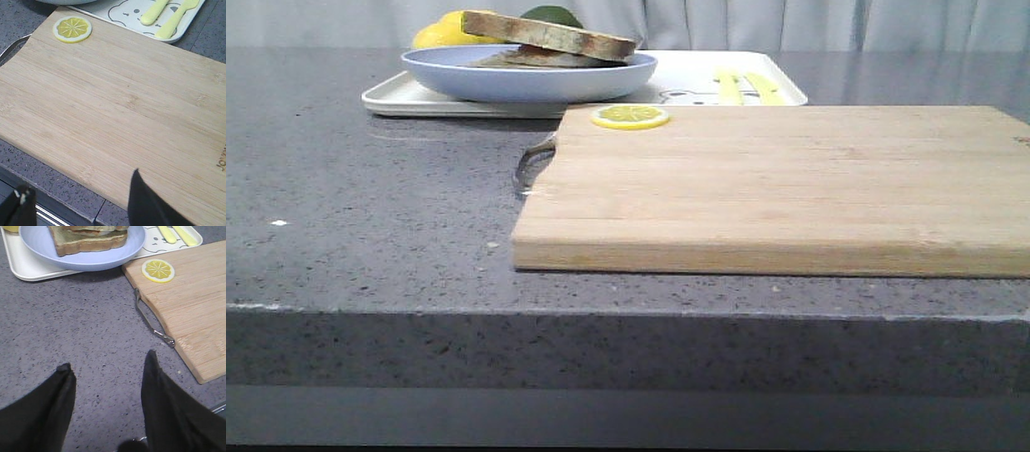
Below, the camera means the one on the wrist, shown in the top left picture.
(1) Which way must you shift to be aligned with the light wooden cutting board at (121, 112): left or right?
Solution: right
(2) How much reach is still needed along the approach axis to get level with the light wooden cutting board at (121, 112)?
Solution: 0.226m
